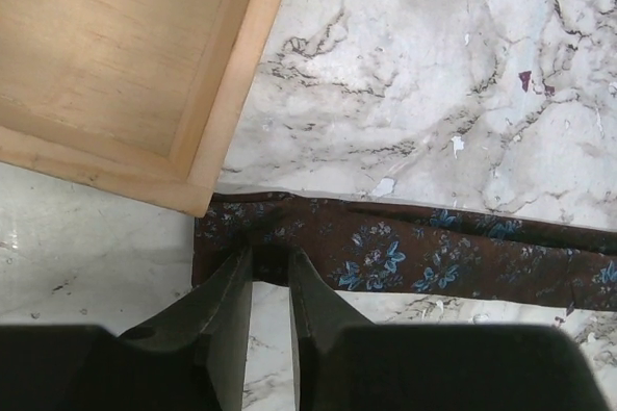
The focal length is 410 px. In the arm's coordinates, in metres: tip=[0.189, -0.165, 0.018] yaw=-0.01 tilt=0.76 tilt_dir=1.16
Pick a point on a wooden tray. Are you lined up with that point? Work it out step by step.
Wooden tray: pixel (103, 63)
Spot straight below the gripper: (265, 252)
Error right in the image ≈ -0.052 m
Error up in the image ≈ 0.065 m
Image right, in the arm's axes = (cos(yaw), sin(yaw)) = (cos(-0.01), sin(-0.01)) = (1.000, -0.010)
Image up, in the arm's axes = (-sin(yaw), cos(yaw)) = (0.010, 1.000)
Move = error right · image right + error up · image up = -0.052 · (1.000, -0.010) + 0.065 · (0.010, 1.000) = (-0.051, 0.066) m
New position = tip + move = (0.189, -0.165) + (-0.051, 0.066) = (0.138, -0.099) m
Length of the move = √((-0.051)² + 0.066²) = 0.083 m
Lined up (within 0.02 m)? 0.083 ≥ 0.02, so no
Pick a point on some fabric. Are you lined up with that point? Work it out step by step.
Fabric: pixel (364, 247)
Spot straight below the gripper: (265, 252)
Error right in the image ≈ 0.042 m
Error up in the image ≈ -0.002 m
Image right, in the arm's axes = (cos(yaw), sin(yaw)) = (cos(-0.01), sin(-0.01)) = (1.000, -0.010)
Image up, in the arm's axes = (-sin(yaw), cos(yaw)) = (0.010, 1.000)
Move = error right · image right + error up · image up = 0.042 · (1.000, -0.010) + (-0.002) · (0.010, 1.000) = (0.042, -0.002) m
New position = tip + move = (0.189, -0.165) + (0.042, -0.002) = (0.231, -0.167) m
Length of the move = √(0.042² + (-0.002)²) = 0.042 m
Lined up (within 0.02 m)? 0.042 ≥ 0.02, so no
